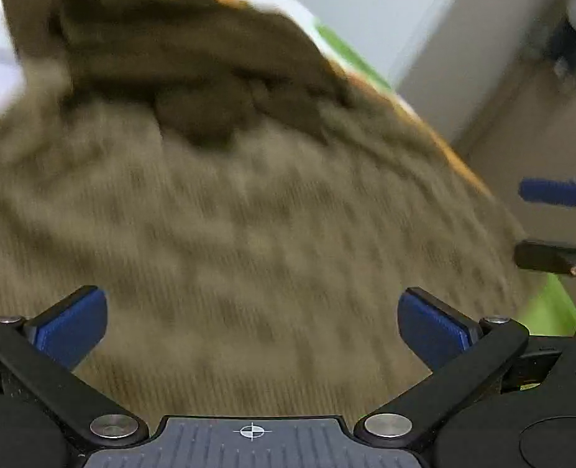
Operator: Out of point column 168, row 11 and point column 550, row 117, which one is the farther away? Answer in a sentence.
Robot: Of point column 168, row 11 and point column 550, row 117, the more distant from the viewpoint is point column 550, row 117.
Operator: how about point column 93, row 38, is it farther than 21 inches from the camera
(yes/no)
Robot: No
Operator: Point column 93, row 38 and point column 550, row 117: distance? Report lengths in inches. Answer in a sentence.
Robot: Taking depth into account, point column 93, row 38 and point column 550, row 117 are 50 inches apart.
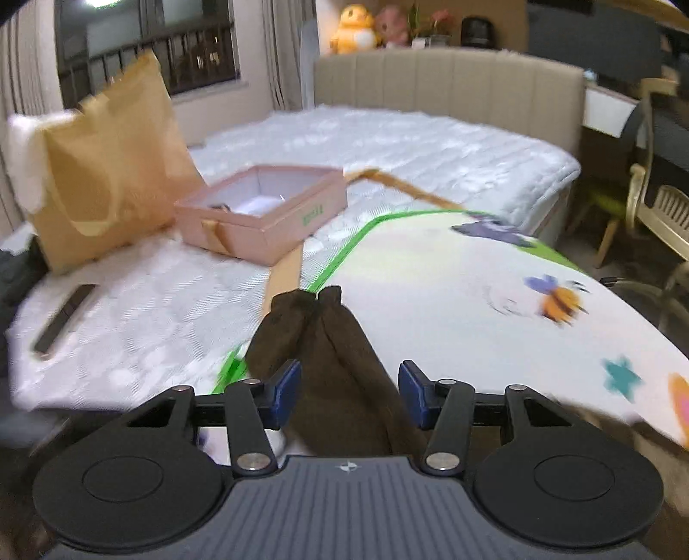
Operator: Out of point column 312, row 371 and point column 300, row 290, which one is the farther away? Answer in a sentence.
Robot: Of point column 312, row 371 and point column 300, row 290, the more distant from the viewpoint is point column 300, row 290.
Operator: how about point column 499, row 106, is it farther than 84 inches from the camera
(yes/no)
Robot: No
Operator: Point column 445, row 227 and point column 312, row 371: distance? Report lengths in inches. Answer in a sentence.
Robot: Taking depth into account, point column 445, row 227 and point column 312, row 371 are 11 inches apart.
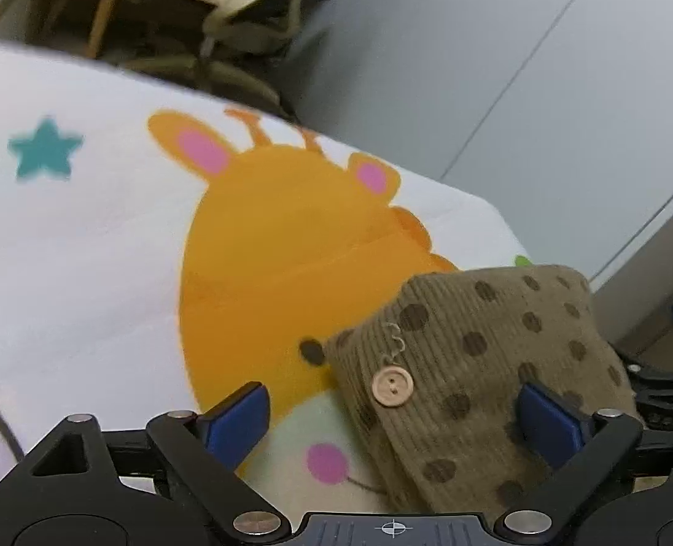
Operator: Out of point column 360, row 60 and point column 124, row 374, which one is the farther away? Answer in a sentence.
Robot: Of point column 360, row 60 and point column 124, row 374, the more distant from the viewpoint is point column 360, row 60.
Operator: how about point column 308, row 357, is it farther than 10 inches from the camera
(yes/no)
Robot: No
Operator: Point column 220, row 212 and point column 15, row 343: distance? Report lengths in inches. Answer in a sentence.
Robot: Taking depth into account, point column 220, row 212 and point column 15, row 343 are 5 inches apart.
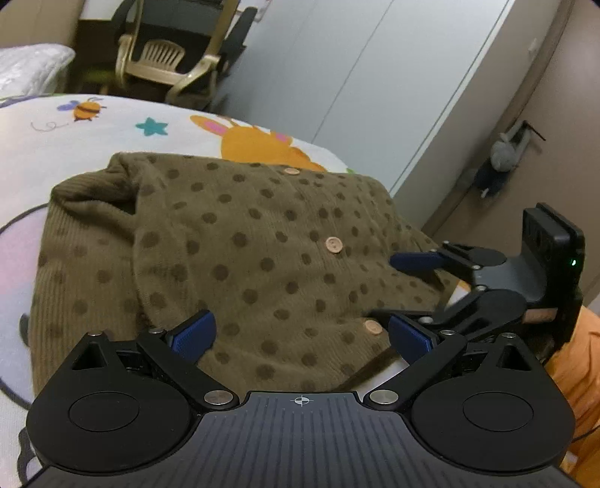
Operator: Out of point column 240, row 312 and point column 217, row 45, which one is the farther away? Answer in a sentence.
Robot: Of point column 240, row 312 and point column 217, row 45, the more distant from the viewpoint is point column 217, row 45.
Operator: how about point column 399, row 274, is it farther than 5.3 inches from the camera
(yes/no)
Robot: Yes
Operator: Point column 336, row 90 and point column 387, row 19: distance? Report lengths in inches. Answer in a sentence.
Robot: Taking depth into account, point column 336, row 90 and point column 387, row 19 are 14 inches apart.
